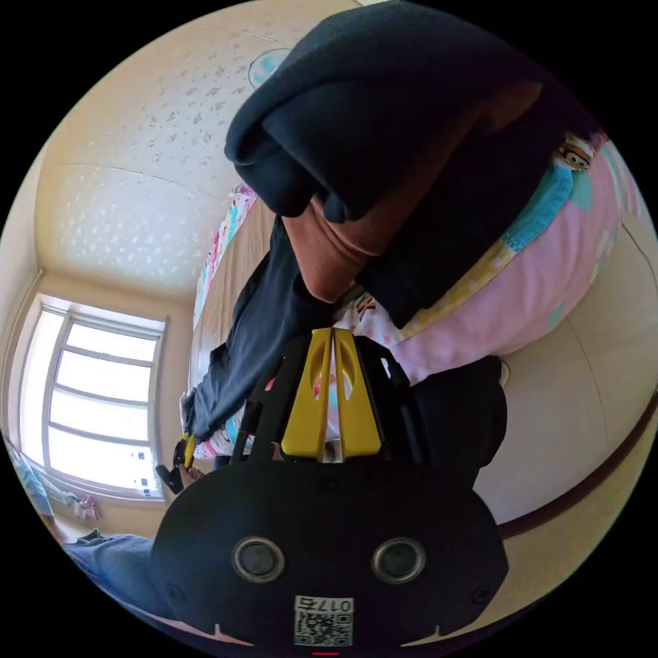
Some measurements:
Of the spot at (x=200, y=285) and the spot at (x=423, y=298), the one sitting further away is the spot at (x=200, y=285).
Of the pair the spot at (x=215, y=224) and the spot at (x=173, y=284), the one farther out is the spot at (x=173, y=284).
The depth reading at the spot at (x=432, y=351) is 14.9 centimeters.
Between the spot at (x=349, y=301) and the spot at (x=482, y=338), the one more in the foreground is the spot at (x=482, y=338).
